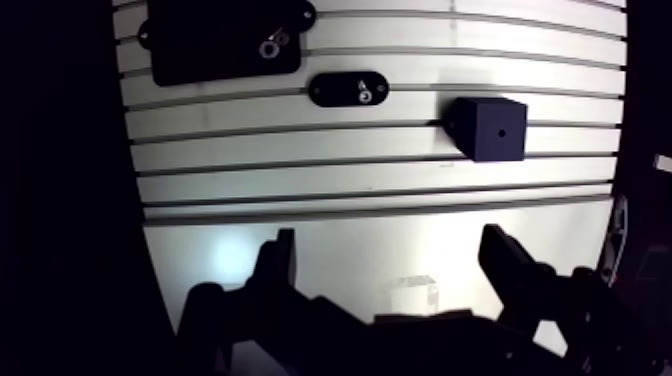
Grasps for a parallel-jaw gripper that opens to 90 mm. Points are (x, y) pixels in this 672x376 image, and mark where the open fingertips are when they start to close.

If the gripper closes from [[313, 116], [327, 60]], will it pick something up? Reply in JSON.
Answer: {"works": true}

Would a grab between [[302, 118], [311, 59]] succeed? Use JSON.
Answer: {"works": false, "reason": "slips"}

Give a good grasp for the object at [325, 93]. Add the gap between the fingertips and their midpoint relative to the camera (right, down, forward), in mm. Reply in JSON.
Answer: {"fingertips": [[335, 113], [337, 66]], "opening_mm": 63, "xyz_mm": [19, -133, 490]}

